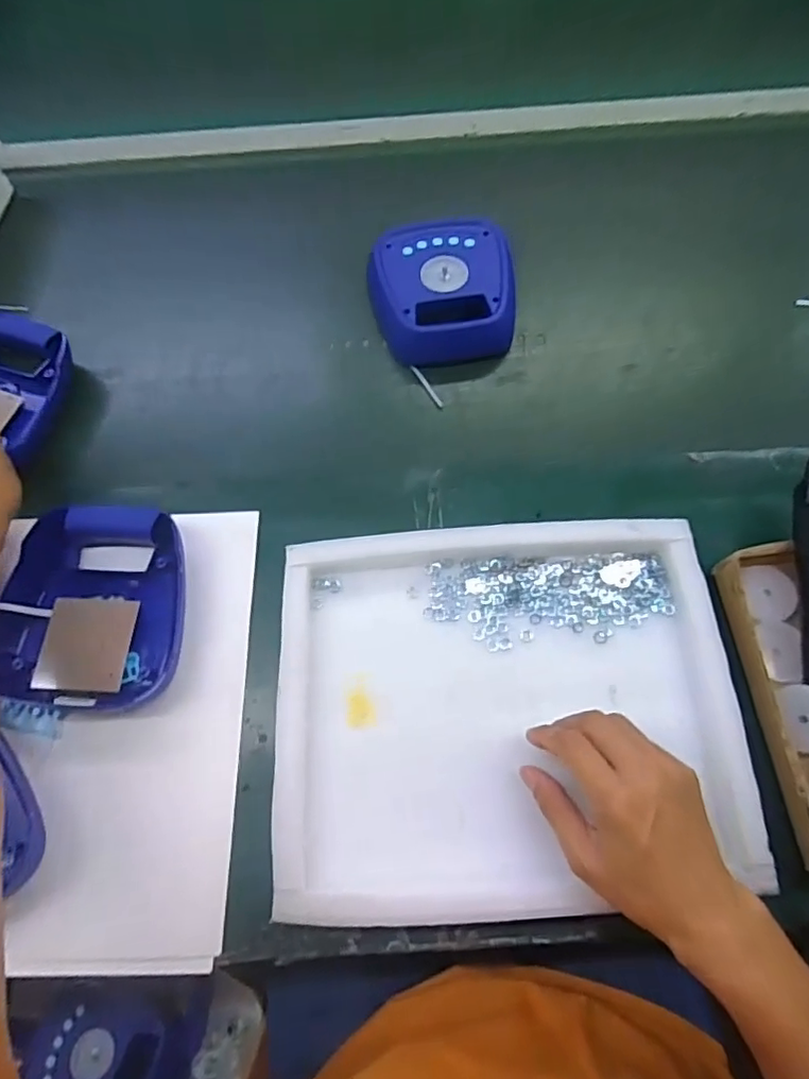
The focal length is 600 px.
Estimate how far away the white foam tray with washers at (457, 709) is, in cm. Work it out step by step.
Opposite edges: (274, 722), (744, 722)
True span ≈ 37.9 cm
Span in the image = 744 − 274 = 470 px
Distance = focal length × true span / span in the image = 600 × 37.9 / 470 = 48.4 cm
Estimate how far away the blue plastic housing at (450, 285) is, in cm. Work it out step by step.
Opposite edges: (368, 294), (515, 294)
True span ≈ 16.6 cm
Span in the image = 515 − 368 = 147 px
Distance = focal length × true span / span in the image = 600 × 16.6 / 147 = 67.8 cm
